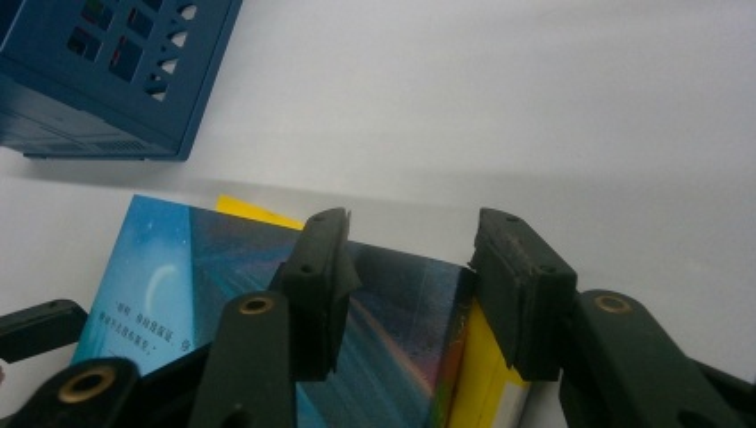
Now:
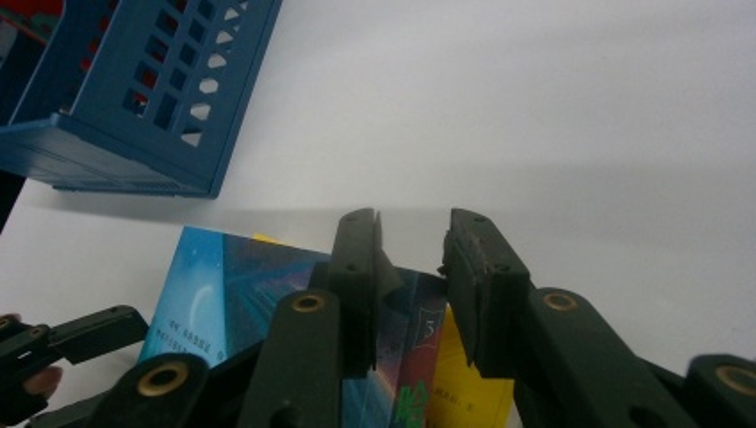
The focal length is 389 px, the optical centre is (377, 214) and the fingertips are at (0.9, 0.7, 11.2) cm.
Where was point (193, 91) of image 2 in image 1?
[156, 37]
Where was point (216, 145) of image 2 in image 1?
[186, 101]
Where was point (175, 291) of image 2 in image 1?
[125, 270]
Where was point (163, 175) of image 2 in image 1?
[122, 131]
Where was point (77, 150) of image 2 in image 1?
[21, 99]
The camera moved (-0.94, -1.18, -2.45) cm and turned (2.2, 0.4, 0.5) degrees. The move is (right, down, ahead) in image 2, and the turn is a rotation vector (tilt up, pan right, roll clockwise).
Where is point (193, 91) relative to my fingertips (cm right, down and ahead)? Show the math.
In image 1: (156, 37)
Lens distortion: small
Without the rotation = (156, 37) rotated by (-2.2, -0.4, -0.5) degrees = (155, 56)
Disparity in x = 155 - 193 = -38 px
Pixels from centre = 155 - 377 = -222 px
Depth = (focal length · move right - pixels from centre · move ahead) / disparity = (389 · (-0.94) - (-222) · (-2.45)) / (-38) = (-365.66 - 543.9) / (-38) = -909.56 / (-38) = 23.9 cm
Right of the camera = (x - centre x) · depth / focal length = (193 - 377) · 23.9 / 389 = -11.3 cm
Down from the camera = (y - centre y) · depth / focal length = (91 - 214) · 23.9 / 389 = -7.6 cm
From the fingertips = (right, down, depth) - fingertips = (-11.3, -7.6, 23.9) - (0.9, 0.7, 11.2) = (-12.2, -8.3, 12.7) cm
If I closed now, would that point be between the fingertips? no
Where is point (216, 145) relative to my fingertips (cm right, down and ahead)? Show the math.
In image 1: (186, 101)
Lens distortion: small
Without the rotation = (186, 101) rotated by (-2.2, -0.4, -0.5) degrees = (184, 118)
Disparity in x = 184 - 216 = -32 px
Pixels from centre = 184 - 377 = -193 px
Depth = (focal length · move right - pixels from centre · move ahead) / disparity = (389 · (-0.94) - (-193) · (-2.45)) / (-32) = (-365.66 - 472.85) / (-32) = -838.51 / (-32) = 26.2 cm
Right of the camera = (x - centre x) · depth / focal length = (216 - 377) · 26.2 / 389 = -10.8 cm
Down from the camera = (y - centre y) · depth / focal length = (145 - 214) · 26.2 / 389 = -4.6 cm
From the fingertips = (right, down, depth) - fingertips = (-10.8, -4.6, 26.2) - (0.9, 0.7, 11.2) = (-11.7, -5.3, 15.0) cm
If I closed now, would that point be between the fingertips? no
